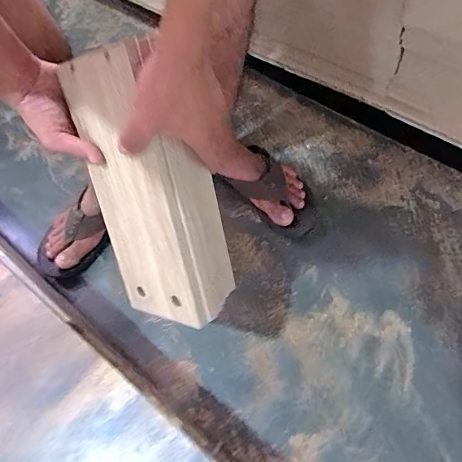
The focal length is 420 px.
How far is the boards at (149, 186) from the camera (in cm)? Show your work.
Endpoints: (110, 43), (200, 329)
Physical span ≈ 33.5 cm
Apparent span = sqrt((200 - 110)^2 + (329 - 43)^2) = 300 px
Depth = focal length * physical span / apparent span = 420 * 33.5 / 300 = 46.9 cm
